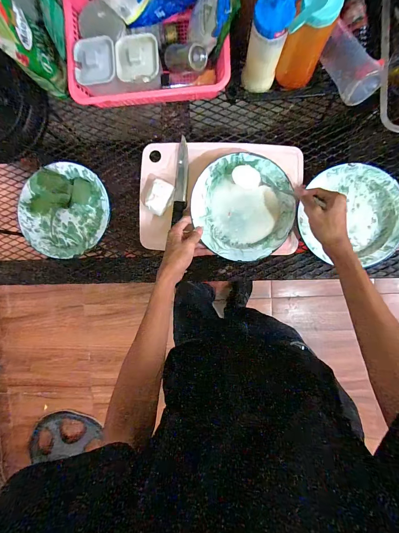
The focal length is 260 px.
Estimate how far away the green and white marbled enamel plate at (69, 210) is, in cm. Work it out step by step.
Opposite edges: (63, 161), (63, 259)
Real size ≈ 22.3 cm
Size in the image = 259 − 161 = 98 px
Distance from the camera = focal length × real size ÷ size in the image = 260 × 22.3 ÷ 98 = 59.2 cm
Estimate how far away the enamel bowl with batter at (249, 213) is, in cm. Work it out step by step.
Opposite edges: (243, 151), (243, 262)
Real size ≈ 22.5 cm
Size in the image = 262 − 151 = 111 px
Distance from the camera = focal length × real size ÷ size in the image = 260 × 22.5 ÷ 111 = 52.7 cm
